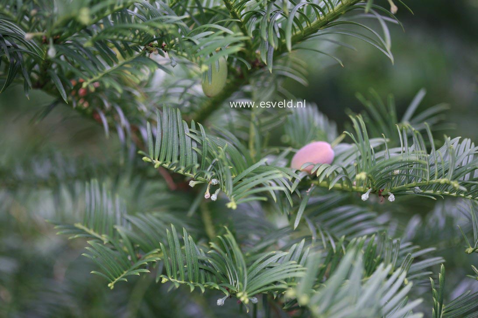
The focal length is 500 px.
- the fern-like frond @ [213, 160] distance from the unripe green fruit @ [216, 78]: 2.0 inches.
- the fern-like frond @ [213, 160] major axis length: 3.0 inches.
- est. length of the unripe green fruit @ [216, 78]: 0.9 inches.
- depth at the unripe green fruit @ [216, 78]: 10.5 inches.
